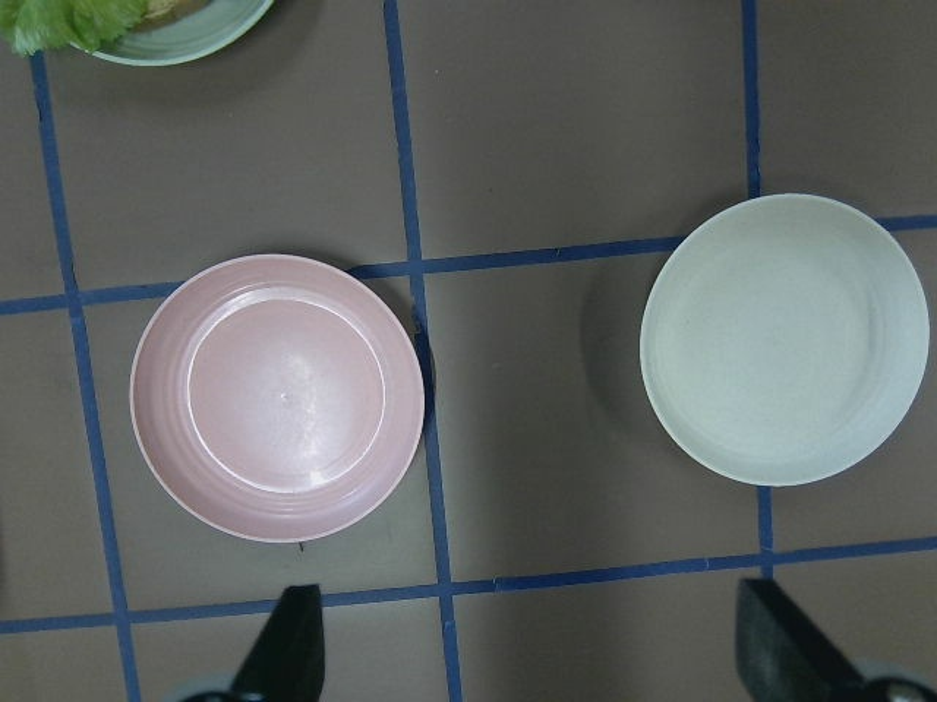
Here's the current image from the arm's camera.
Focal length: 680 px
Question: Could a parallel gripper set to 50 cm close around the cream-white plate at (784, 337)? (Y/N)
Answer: Y.

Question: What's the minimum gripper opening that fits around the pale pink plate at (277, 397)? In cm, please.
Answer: 20.4 cm.

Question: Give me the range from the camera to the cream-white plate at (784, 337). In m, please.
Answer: 0.485 m.

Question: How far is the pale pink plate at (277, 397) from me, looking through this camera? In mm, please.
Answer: 490 mm.

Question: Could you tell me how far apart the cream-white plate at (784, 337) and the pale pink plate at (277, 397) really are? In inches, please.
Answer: 14.4 in.

